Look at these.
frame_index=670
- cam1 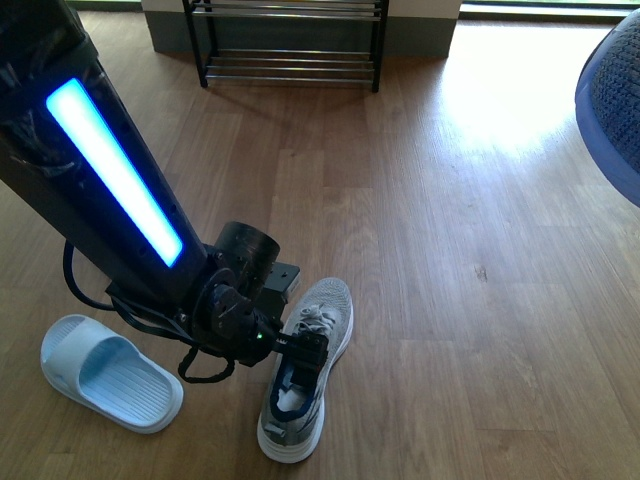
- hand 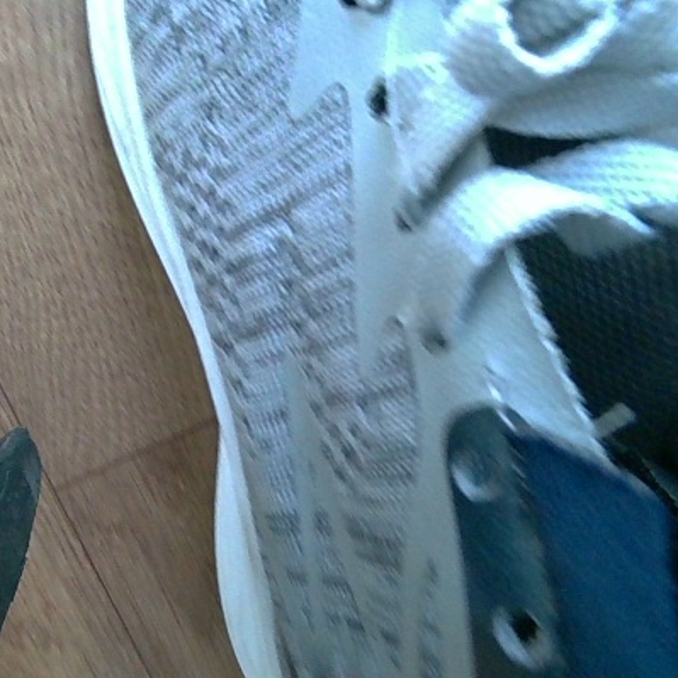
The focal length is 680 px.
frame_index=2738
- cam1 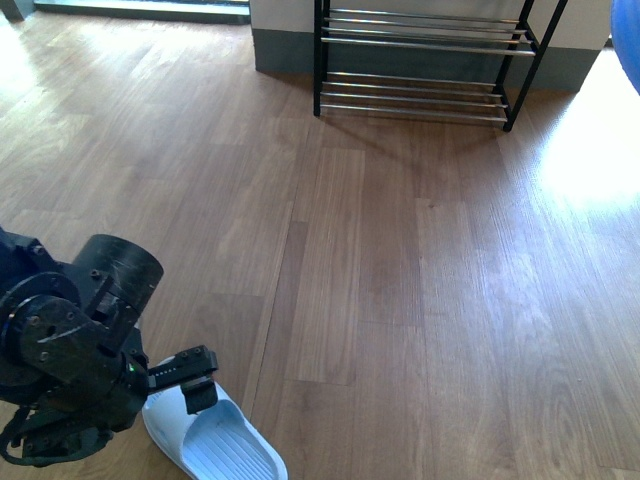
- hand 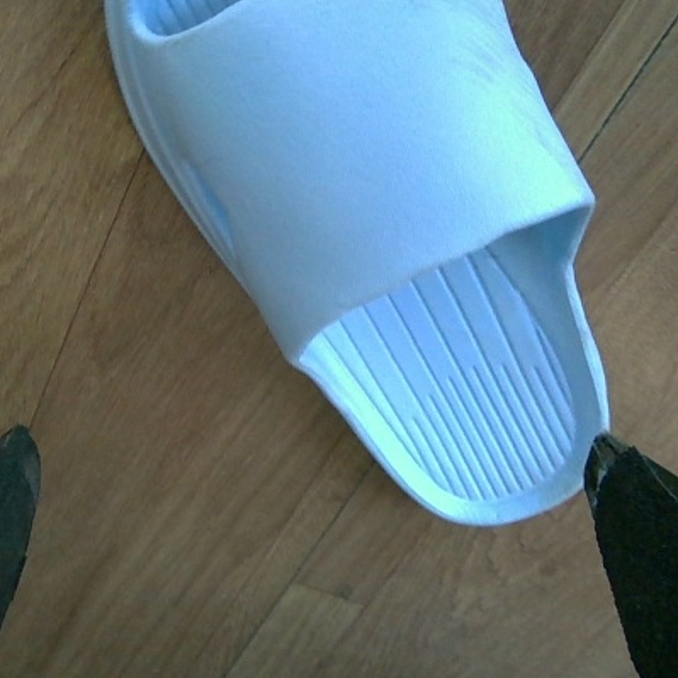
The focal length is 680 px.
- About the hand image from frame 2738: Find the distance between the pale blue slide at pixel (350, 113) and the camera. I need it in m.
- Roughly 0.15 m.
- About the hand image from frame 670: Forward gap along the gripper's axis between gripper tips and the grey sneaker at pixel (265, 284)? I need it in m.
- Approx. 0.01 m.
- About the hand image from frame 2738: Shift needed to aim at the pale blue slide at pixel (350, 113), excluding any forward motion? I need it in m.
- That's 0.01 m right and 0.03 m up.
